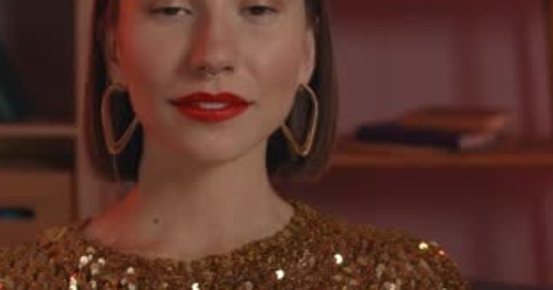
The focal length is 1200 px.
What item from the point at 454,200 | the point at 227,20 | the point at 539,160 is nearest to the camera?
the point at 227,20

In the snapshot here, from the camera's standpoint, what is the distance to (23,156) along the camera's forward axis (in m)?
2.63

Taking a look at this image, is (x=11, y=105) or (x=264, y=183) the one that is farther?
(x=11, y=105)

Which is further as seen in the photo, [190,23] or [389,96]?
[389,96]

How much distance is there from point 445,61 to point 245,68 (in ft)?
5.62

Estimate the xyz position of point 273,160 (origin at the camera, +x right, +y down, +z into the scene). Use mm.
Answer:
(-3, 15, 1168)

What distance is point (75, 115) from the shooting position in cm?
244

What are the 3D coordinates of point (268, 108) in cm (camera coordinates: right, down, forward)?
(-1, -3, 102)

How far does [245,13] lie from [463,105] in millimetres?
1721

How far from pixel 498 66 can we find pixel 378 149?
1.50 feet

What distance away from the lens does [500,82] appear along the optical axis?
2.67 m

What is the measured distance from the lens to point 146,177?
1.07 meters

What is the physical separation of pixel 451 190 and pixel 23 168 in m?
0.96

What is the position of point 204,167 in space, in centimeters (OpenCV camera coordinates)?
(-6, 2, 103)

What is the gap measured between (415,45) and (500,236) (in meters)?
0.47

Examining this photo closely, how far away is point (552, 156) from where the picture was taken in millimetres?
2289

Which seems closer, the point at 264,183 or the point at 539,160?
the point at 264,183

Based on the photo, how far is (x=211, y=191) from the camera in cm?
105

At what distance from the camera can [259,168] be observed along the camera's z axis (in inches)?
42.3

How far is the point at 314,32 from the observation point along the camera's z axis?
1.11m

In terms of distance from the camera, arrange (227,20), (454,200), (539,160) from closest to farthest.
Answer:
1. (227,20)
2. (539,160)
3. (454,200)

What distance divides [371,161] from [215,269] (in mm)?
1304

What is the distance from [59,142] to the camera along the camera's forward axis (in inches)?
106
